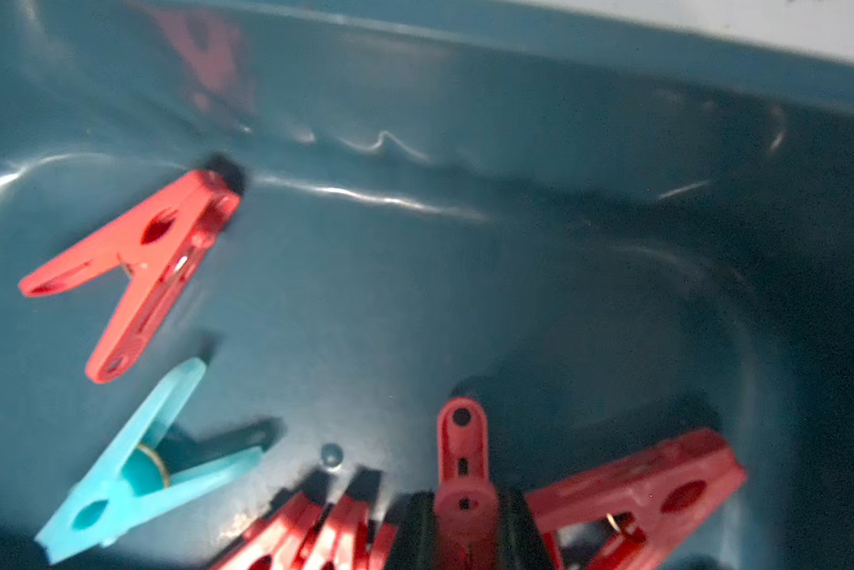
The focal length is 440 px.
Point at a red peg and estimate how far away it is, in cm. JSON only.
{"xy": [465, 502], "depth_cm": 8.7}
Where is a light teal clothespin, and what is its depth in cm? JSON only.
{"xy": [125, 492], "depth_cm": 10.9}
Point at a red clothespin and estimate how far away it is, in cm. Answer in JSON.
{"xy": [160, 238], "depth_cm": 11.1}
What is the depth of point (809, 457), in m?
0.104
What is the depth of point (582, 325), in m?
0.113
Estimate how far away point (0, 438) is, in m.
0.117
